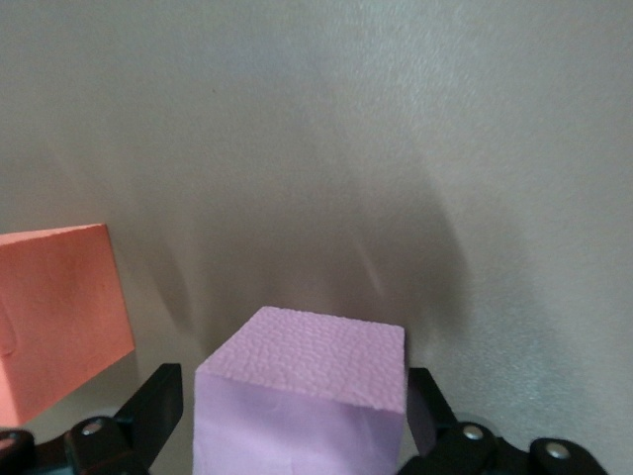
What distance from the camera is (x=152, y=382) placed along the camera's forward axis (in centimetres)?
13.1

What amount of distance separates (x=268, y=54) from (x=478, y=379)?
0.15 m

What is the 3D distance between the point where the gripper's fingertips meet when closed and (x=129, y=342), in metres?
0.08

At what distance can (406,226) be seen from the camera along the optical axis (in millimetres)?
147

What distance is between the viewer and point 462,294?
0.15 m

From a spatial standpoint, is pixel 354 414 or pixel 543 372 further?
pixel 543 372

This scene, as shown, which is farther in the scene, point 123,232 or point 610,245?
point 123,232

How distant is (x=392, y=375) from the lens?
117 mm

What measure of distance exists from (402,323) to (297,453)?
0.07 meters

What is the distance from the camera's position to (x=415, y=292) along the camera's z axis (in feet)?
0.49

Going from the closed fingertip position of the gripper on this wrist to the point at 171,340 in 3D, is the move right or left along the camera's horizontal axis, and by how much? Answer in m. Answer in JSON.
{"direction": "left", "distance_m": 0.059}

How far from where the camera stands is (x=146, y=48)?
15.3cm

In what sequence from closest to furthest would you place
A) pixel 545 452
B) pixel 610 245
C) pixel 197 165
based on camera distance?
pixel 545 452, pixel 610 245, pixel 197 165

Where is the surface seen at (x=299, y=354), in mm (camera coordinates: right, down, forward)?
(-7, 37, 125)

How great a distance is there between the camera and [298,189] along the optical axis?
0.499 feet

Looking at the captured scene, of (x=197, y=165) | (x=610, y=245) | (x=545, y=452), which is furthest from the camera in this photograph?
(x=197, y=165)

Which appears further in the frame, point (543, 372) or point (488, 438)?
point (543, 372)

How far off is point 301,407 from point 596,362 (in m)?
0.12

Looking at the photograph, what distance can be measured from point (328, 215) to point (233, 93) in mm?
61

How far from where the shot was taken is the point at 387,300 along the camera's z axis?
0.15 m

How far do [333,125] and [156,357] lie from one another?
0.13 m

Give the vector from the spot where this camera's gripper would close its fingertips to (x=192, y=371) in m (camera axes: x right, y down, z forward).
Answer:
(-0.049, -0.001, 0.015)

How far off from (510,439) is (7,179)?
0.25m

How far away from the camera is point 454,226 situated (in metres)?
0.14

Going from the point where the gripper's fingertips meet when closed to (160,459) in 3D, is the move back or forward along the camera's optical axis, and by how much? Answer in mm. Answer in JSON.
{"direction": "forward", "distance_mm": 29}

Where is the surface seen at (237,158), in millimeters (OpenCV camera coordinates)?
(-33, -33, 155)

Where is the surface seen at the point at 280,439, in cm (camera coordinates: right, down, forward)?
(-1.1, 5.6, 10.7)
